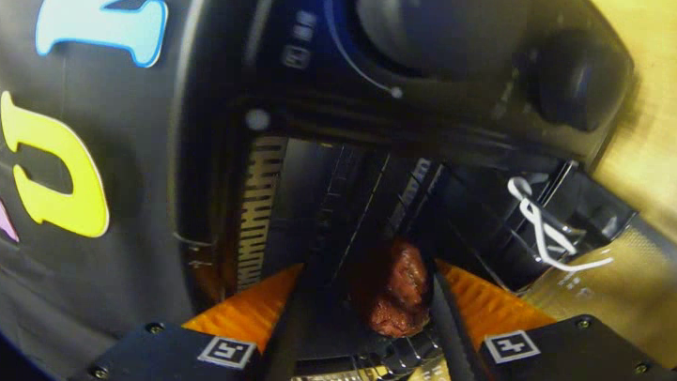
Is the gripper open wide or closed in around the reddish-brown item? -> The gripper's fingers are closed in around the item.
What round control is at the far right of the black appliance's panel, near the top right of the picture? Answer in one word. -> Knob
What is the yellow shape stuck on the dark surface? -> A decorative letter
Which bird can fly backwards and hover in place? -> A hummingbird
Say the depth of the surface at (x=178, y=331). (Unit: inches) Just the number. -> 3
